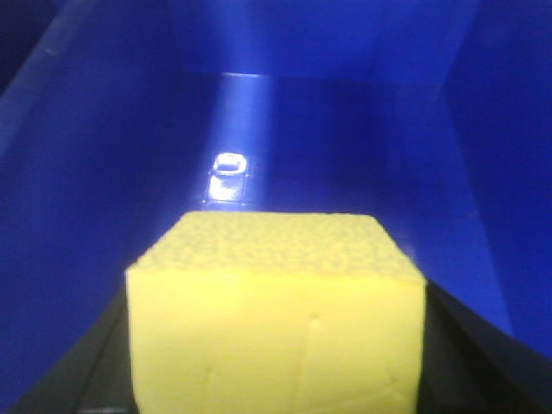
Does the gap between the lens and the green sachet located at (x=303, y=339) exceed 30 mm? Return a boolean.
not in this picture
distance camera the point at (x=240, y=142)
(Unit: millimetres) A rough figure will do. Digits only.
444
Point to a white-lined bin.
white-lined bin not found
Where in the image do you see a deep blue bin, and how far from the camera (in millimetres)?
(x=86, y=172), 283 mm
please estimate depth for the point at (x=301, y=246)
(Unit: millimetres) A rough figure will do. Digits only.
88
